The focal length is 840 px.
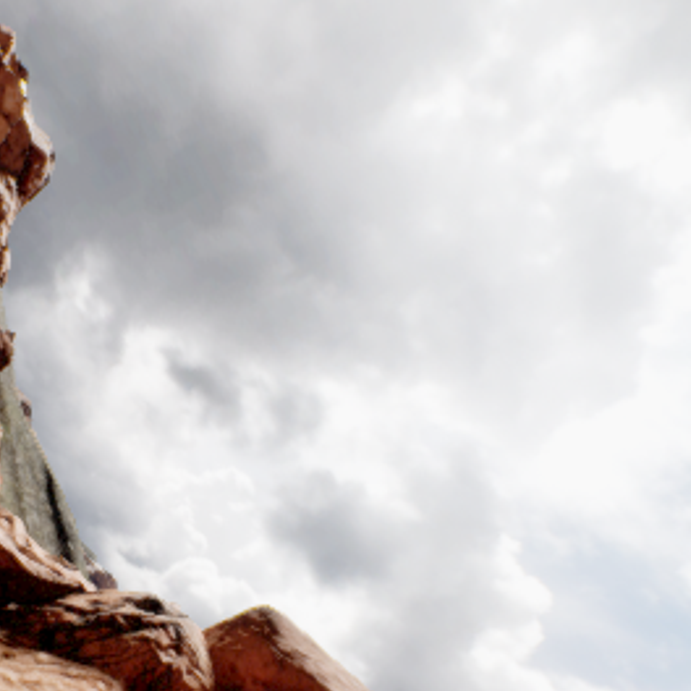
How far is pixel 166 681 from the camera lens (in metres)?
37.7

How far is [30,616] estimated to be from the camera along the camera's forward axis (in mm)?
39118

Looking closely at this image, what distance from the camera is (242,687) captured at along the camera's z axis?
1631 inches

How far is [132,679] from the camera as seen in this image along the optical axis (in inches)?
1467

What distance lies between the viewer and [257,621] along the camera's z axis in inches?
1764
